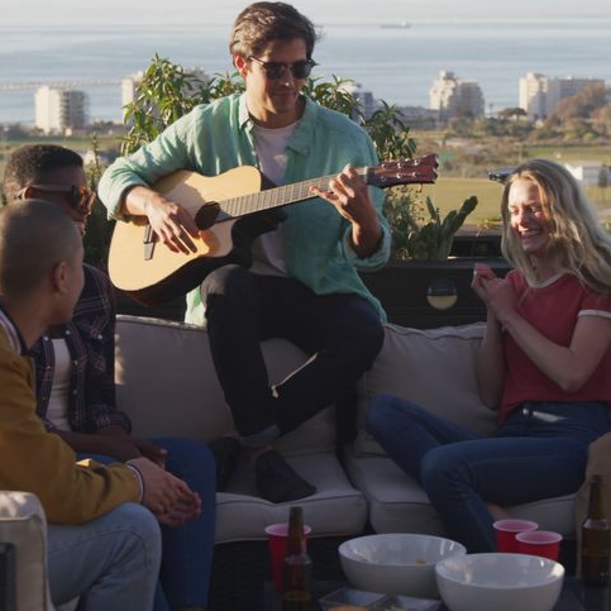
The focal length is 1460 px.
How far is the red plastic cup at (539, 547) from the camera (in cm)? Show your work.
Opposite edges: (515, 538), (560, 548)
True size ≈ 9.4 cm
Size in the image = √((560 − 515)² + (548 − 538)²) = 46 px
Distance = focal length × true size / size in the image = 1460 × 9.4 / 46 = 298.3 cm
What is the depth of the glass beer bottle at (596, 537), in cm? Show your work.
Opposite edges: (595, 474), (595, 586)
True size ≈ 22.2 cm
Size in the image = 586 − 474 = 112 px
Distance = focal length × true size / size in the image = 1460 × 22.2 / 112 = 289.4 cm
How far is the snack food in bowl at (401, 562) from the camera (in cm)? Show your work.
Opposite edges: (342, 542), (463, 554)
True size ≈ 23.7 cm
Size in the image = √((463 − 342)² + (554 − 542)²) = 122 px
Distance = focal length × true size / size in the image = 1460 × 23.7 / 122 = 283.6 cm
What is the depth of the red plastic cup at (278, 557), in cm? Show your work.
Opposite edges: (279, 522), (279, 588)
True size ≈ 13.3 cm
Size in the image = 588 − 522 = 66 px
Distance = focal length × true size / size in the image = 1460 × 13.3 / 66 = 294.2 cm
